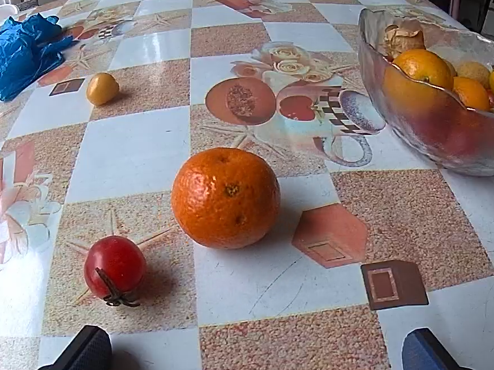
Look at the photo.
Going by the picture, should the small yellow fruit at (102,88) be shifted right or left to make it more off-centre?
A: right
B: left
B
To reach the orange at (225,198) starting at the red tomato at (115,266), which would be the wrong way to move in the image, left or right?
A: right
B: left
B
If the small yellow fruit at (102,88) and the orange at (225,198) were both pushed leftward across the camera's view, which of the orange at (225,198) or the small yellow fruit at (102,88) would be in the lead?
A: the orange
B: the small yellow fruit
B
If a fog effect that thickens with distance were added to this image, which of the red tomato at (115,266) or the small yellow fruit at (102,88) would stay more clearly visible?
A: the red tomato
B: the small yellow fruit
A
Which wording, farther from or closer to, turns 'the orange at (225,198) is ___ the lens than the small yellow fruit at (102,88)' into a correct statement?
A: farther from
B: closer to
B
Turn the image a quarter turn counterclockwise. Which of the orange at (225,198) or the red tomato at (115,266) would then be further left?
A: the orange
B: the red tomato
A
